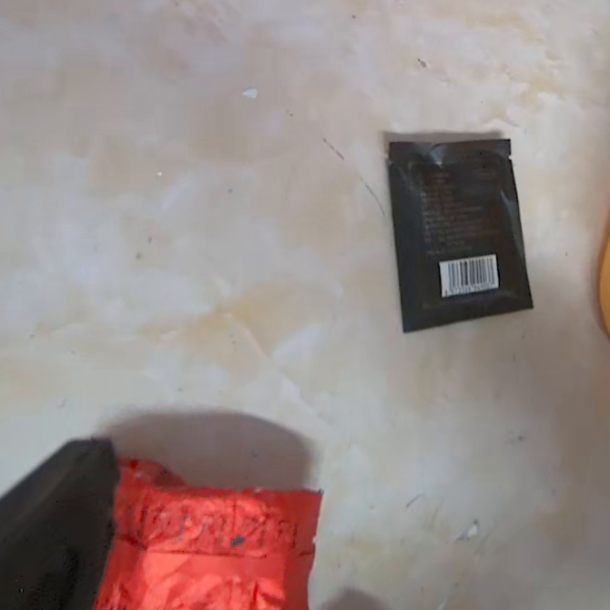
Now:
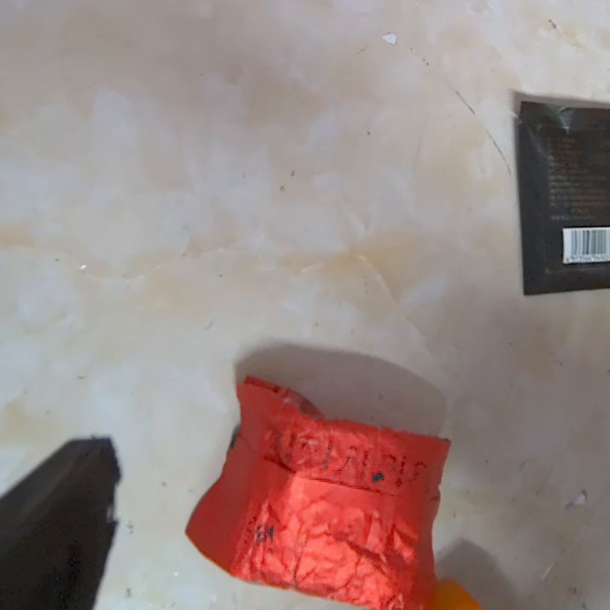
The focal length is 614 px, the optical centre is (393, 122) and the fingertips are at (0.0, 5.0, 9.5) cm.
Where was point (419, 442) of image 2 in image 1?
[283, 498]
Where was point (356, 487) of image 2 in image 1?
[214, 554]
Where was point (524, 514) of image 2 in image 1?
[414, 553]
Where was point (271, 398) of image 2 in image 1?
[125, 473]
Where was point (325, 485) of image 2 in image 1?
[180, 557]
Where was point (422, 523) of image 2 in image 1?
[292, 581]
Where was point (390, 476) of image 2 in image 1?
[251, 538]
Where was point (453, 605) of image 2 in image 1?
out of view
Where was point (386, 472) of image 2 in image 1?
[247, 535]
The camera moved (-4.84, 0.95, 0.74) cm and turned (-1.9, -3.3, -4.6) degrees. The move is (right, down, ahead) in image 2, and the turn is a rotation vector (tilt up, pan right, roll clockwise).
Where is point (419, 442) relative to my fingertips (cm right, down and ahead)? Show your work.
In image 1: (283, 498)
Lens distortion: small
Corrected for the turn = (283, 498) rotated by (1.9, 3.3, 4.6) degrees = (293, 459)
Disparity in x = 293 − 419 = -126 px
Pixels from centre = 293 − 393 = -100 px
Depth = (focal length × move right − pixels from centre × move ahead) ÷ disparity = (614 × (-4.84) − (-100) × 0.74) ÷ (-126) = (-2971.76 − (-74)) ÷ (-126) = -2897.76 ÷ (-126) = 23.0 cm
Right of the camera ≈ 1.0 cm
Down from the camera ≈ 11.2 cm
From the fingertips = (right, down, depth) − fingertips = (1.0, 11.2, 23.0) − (0.0, 5.0, 9.5) = (1.0, 6.2, 13.5) cm
Is that point where the fingertips would close? no
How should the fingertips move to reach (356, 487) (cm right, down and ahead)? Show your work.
In image 1: (214, 554)
Lens distortion: small
Corrected for the turn = (214, 554) rotated by (1.9, 3.3, 4.6) degrees = (223, 504)
Disparity in x = 223 − 356 = -133 px
Pixels from centre = 223 − 393 = -170 px
Depth = (focal length × move right − pixels from centre × move ahead) ÷ disparity = (614 × (-4.84) − (-170) × 0.74) ÷ (-133) = (-2971.76 − (-125.8)) ÷ (-133) = -2845.96 ÷ (-133) = 21.4 cm
Right of the camera ≈ -1.3 cm
Down from the camera ≈ 11.9 cm
From the fingertips = (right, down, depth) − fingertips = (-1.3, 11.9, 21.4) − (0.0, 5.0, 9.5) = (-1.3, 6.9, 11.9) cm
Is that point where the fingertips would close? no
